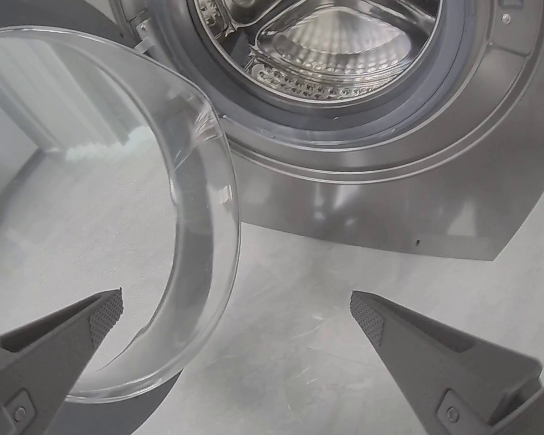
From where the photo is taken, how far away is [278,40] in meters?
0.46

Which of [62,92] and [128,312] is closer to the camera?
[128,312]

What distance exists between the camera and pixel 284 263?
1.956 feet

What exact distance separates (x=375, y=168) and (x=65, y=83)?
1479mm

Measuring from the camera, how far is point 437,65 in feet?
0.58

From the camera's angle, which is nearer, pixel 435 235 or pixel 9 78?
pixel 435 235

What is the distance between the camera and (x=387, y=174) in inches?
12.50

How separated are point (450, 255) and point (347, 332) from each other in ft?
0.80

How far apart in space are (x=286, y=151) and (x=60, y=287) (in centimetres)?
110.8

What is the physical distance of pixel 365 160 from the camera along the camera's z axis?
312 millimetres

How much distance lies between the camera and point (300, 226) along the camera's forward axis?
55.0cm

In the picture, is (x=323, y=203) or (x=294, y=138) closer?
(x=294, y=138)

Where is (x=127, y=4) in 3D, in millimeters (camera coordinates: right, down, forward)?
(-175, -264, 201)

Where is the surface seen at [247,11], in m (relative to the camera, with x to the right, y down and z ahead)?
(-0.039, -0.455, 0.428)

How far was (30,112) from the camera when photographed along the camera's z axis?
1274 millimetres

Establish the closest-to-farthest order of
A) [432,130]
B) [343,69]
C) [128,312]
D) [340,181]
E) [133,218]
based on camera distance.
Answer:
[432,130] → [340,181] → [343,69] → [128,312] → [133,218]

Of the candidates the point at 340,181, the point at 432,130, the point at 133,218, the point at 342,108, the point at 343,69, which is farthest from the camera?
the point at 133,218

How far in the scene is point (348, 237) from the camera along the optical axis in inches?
20.07

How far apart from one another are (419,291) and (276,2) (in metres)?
0.65

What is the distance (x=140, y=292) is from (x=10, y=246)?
1555 millimetres

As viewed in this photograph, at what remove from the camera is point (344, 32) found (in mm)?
406

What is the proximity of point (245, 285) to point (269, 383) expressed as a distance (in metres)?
0.23

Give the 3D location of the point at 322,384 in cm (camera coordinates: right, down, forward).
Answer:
(10.0, 31.4, 43.0)
